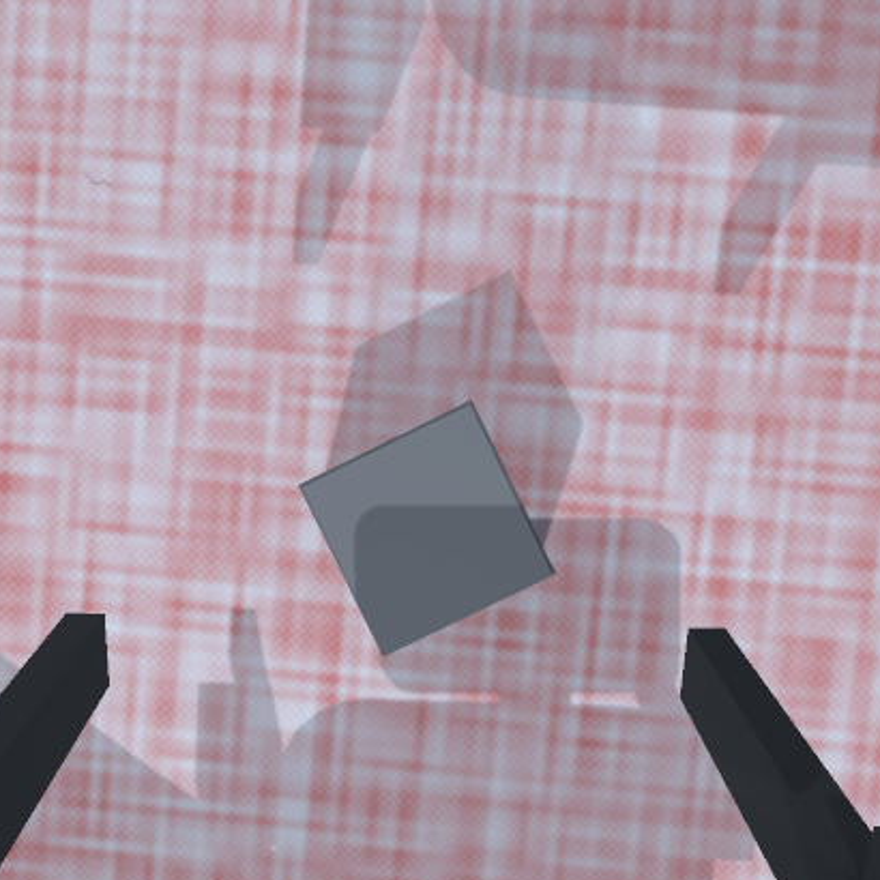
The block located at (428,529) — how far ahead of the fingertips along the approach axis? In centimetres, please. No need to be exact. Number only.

5

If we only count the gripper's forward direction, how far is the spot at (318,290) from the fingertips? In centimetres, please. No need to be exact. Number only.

10

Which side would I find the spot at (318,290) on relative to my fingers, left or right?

left

